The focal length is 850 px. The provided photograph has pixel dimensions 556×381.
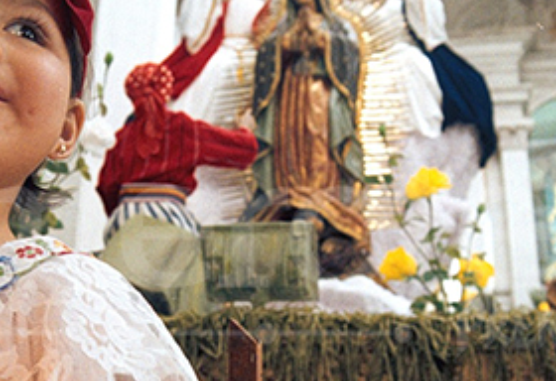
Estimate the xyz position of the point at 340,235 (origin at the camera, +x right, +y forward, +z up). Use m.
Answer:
(0.25, 3.47, -0.18)

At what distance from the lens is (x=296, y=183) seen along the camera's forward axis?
368cm

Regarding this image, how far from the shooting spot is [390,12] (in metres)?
4.35

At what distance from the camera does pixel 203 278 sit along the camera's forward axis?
6.78 feet

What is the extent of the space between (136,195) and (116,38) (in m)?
2.81

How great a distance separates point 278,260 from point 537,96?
10.2 m

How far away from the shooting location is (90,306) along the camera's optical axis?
0.63 m

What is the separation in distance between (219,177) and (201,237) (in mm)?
1822

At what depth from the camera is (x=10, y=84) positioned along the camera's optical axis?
716mm

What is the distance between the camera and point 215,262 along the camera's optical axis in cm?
209

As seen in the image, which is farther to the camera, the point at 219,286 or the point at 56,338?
the point at 219,286

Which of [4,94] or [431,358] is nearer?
[4,94]

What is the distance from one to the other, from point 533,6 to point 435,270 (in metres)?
11.1

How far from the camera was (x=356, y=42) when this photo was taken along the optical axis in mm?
4073

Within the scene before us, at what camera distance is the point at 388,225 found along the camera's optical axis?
3734mm

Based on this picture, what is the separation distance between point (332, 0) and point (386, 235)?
1.22 m

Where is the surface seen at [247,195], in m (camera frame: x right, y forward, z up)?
(-0.14, 3.85, -0.02)

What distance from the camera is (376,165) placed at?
3.97 metres

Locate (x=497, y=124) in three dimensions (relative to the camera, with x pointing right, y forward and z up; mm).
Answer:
(2704, 10954, 807)

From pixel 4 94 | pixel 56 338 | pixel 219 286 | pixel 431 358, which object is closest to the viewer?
pixel 56 338

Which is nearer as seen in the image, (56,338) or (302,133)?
(56,338)

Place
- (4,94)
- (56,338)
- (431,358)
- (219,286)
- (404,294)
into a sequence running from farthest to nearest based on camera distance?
(404,294), (219,286), (431,358), (4,94), (56,338)

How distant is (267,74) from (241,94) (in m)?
0.25
